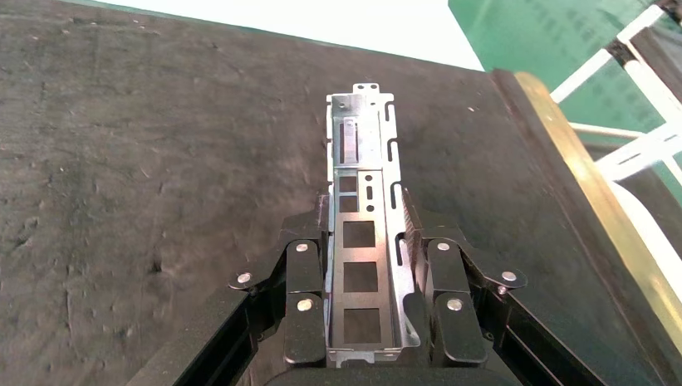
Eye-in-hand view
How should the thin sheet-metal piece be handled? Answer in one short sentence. Hold it firmly but gently by its sides, as the thin metal could bend and its edges may be sharp.
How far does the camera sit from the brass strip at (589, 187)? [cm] Depth: 30.3 centimetres.
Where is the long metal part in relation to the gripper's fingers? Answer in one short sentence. The long metal part is between the gripper's two black fingers.
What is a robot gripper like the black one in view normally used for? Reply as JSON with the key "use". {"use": "grasping, holding and moving objects"}
